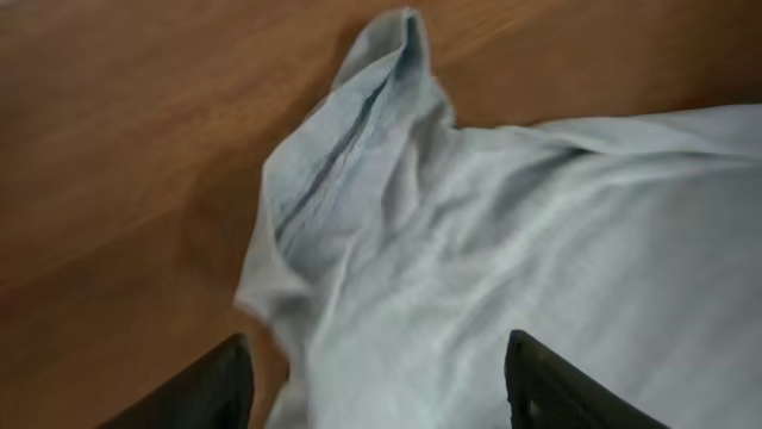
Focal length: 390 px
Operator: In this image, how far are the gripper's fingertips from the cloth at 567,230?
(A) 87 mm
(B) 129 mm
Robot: (B) 129 mm
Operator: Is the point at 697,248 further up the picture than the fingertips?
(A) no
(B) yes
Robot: (B) yes
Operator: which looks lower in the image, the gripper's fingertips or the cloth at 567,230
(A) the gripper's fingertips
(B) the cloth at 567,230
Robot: (A) the gripper's fingertips
